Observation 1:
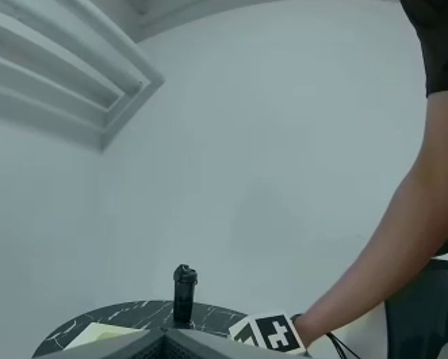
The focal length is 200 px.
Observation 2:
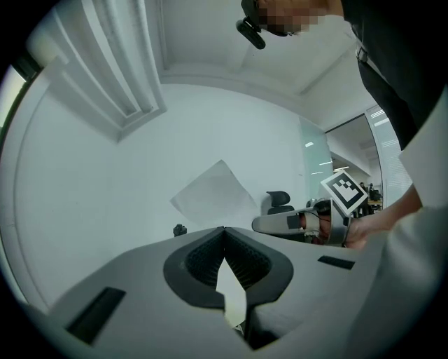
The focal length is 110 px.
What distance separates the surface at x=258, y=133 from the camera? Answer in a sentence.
The surface at x=258, y=133 sits 1251 mm from the camera.
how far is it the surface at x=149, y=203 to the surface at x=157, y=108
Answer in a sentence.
The vector from the surface at x=149, y=203 to the surface at x=157, y=108 has a length of 1141 mm.
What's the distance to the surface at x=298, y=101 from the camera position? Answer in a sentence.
Along the camera's viewing axis, the surface at x=298, y=101 is 1562 mm out.
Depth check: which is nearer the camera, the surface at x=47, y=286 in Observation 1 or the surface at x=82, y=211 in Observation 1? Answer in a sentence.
Between the surface at x=47, y=286 in Observation 1 and the surface at x=82, y=211 in Observation 1, the one closer to the camera is the surface at x=47, y=286 in Observation 1.
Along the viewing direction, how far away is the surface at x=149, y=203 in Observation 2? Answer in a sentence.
The surface at x=149, y=203 in Observation 2 is at a depth of 947 mm.
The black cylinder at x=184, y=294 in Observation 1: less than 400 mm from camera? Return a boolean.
false
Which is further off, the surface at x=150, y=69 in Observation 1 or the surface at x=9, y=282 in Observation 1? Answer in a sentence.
Of the surface at x=150, y=69 in Observation 1 and the surface at x=9, y=282 in Observation 1, the more remote from the camera is the surface at x=150, y=69 in Observation 1.
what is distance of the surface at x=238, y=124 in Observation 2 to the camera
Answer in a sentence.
The camera is separated from the surface at x=238, y=124 in Observation 2 by 1215 mm.
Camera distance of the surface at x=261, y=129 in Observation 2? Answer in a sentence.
Looking through the camera, the surface at x=261, y=129 in Observation 2 is about 1267 mm away.
